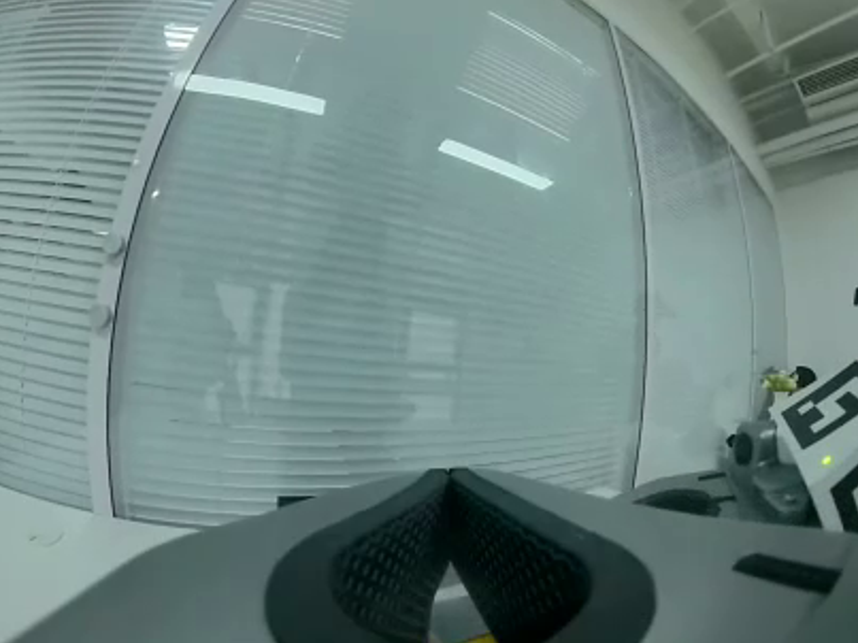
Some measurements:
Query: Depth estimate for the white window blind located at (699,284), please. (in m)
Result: 0.931 m
